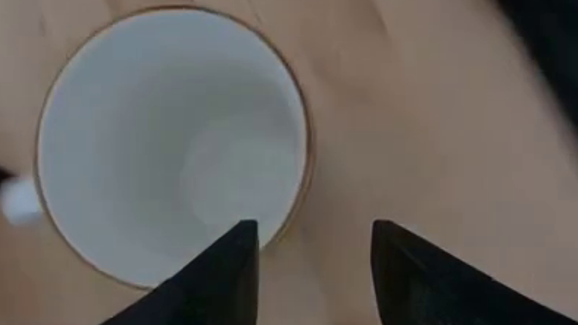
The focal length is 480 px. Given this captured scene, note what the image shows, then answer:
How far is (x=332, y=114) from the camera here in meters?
0.270

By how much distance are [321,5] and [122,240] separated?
0.611 feet

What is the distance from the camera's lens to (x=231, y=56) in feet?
0.519

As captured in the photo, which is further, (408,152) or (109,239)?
(408,152)

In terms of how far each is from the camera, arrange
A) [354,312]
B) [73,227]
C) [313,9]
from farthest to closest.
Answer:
[313,9] → [354,312] → [73,227]

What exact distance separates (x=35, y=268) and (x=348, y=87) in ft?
0.698

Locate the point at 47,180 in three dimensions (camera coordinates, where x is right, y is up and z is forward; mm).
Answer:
(-81, -6, 156)

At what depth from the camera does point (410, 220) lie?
10.18 inches

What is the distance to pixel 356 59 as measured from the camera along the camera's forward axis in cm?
27.2

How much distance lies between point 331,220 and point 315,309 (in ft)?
0.161

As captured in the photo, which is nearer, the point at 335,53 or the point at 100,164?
the point at 100,164

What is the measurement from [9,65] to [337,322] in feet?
0.836

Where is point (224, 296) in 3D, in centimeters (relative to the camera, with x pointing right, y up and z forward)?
(-1.0, -2.0, 7.0)

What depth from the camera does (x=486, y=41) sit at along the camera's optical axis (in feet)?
0.872

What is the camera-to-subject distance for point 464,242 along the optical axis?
25.4 cm

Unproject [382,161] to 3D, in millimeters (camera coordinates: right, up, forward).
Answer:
(52, 0, 264)

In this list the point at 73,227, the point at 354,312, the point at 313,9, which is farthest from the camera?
the point at 313,9

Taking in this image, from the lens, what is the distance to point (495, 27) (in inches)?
10.49

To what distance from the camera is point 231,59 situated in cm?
15.9

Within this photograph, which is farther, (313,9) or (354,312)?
(313,9)

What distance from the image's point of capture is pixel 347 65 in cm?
27.3

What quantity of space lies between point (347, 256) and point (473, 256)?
6.6 cm

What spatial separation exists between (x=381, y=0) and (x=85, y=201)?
20.0cm
